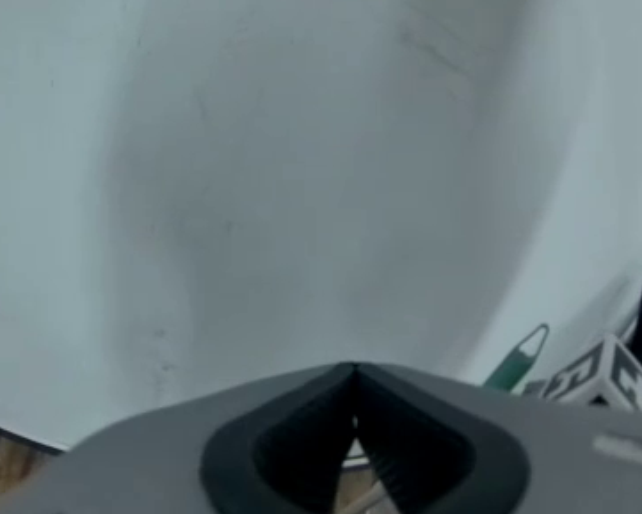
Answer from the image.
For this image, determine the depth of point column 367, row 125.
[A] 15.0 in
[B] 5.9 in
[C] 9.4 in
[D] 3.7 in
C
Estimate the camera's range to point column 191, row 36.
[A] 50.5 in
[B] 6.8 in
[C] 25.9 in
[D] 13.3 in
B
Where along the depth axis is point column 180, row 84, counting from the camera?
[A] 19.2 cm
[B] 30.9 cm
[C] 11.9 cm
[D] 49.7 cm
A
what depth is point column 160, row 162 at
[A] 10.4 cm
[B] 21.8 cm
B
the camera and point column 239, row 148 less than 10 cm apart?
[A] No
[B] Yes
A
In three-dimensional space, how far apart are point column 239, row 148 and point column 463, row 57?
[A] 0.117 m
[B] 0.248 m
B
